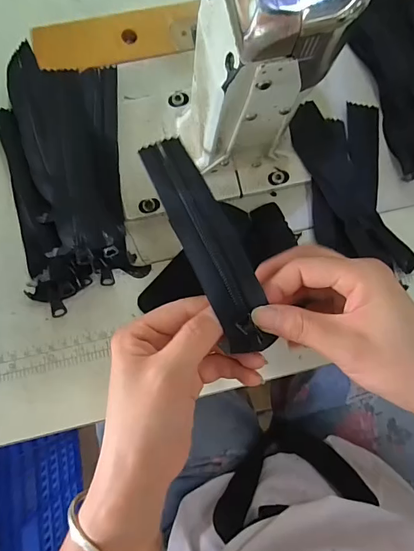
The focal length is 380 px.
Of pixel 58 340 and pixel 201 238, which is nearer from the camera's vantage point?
pixel 201 238

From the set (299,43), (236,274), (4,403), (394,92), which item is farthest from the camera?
(394,92)

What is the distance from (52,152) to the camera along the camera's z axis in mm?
311

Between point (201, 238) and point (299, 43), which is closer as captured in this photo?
point (299, 43)

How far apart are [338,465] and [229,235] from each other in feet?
0.950

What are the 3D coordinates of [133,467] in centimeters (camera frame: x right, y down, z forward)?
(-4.0, 10.4, 20.7)

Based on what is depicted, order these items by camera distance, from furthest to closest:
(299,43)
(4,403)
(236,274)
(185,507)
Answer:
(185,507), (4,403), (236,274), (299,43)

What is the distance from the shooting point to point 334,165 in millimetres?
327

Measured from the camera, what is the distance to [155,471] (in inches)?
8.50

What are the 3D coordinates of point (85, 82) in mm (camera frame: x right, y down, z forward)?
(-103, -164, 325)

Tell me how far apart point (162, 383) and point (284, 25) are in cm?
18.0

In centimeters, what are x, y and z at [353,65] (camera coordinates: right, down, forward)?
(12.8, -18.5, 33.6)

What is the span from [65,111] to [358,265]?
0.262 m

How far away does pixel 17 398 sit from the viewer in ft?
0.986

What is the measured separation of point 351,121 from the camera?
0.337 m

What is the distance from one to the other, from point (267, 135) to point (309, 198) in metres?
0.090

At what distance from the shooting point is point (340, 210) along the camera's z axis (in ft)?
1.041

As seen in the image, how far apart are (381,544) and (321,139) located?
30.2 centimetres

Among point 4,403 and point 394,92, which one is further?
point 394,92

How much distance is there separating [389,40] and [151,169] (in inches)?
9.68

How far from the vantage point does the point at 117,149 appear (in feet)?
1.050

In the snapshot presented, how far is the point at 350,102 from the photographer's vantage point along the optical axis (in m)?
0.337

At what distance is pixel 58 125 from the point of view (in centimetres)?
31.6
